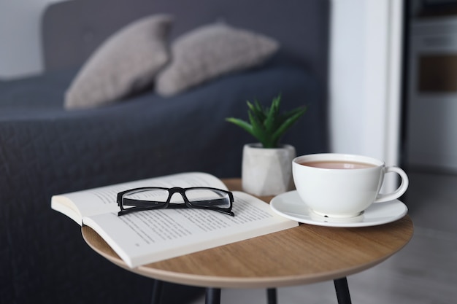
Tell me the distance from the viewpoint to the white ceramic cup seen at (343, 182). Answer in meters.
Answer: 0.801 m.
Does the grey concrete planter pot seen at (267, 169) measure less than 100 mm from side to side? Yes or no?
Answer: Yes.
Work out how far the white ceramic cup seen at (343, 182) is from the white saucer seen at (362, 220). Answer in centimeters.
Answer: 5.7 cm.
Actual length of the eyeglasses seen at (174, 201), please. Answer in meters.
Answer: 0.145 m.
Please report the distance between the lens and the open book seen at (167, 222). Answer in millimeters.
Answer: 826 mm.
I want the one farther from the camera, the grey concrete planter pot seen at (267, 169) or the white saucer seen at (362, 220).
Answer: The grey concrete planter pot.
